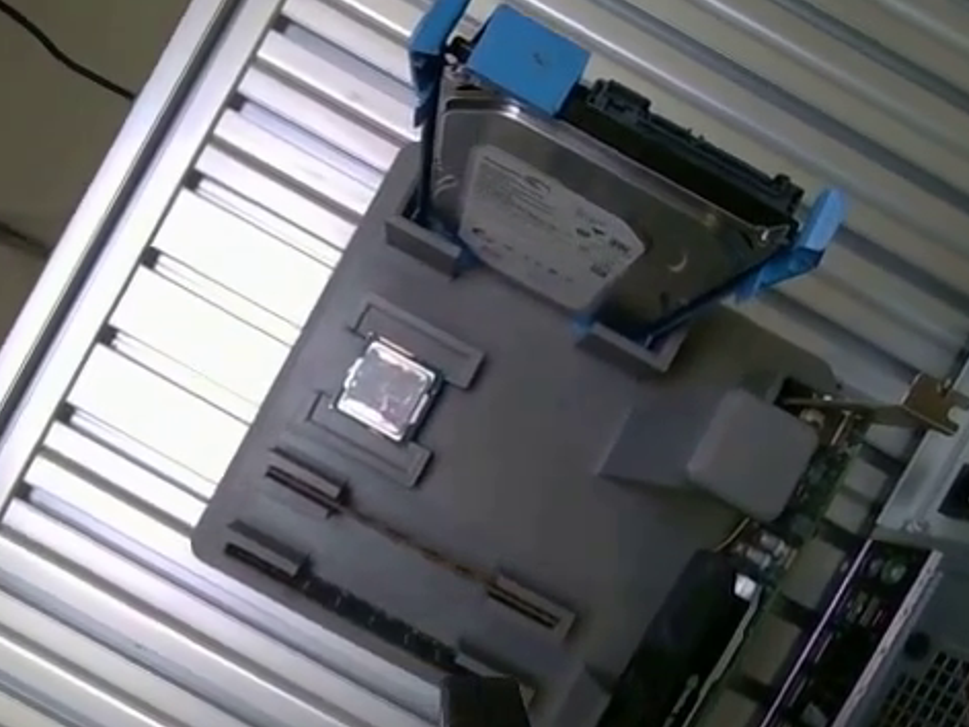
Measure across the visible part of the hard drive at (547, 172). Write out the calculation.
Real span ~ 9.6 cm
Edge pixels: (440, 112), (734, 277)
Apparent span = sqrt((734 - 440)**2 + (277 - 112)**2) = 337 px
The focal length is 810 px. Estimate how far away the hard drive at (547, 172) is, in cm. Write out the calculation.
Distance from the camera = focal length * real span / apparent span = 810 * 9.6 / 337 = 23.1 cm
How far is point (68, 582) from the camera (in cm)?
35.9
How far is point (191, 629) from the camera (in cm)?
35.9
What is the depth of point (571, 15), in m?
0.36
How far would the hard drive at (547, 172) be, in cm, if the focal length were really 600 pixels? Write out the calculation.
Distance from the camera = focal length * real span / apparent span = 600 * 9.6 / 337 = 17.1 cm
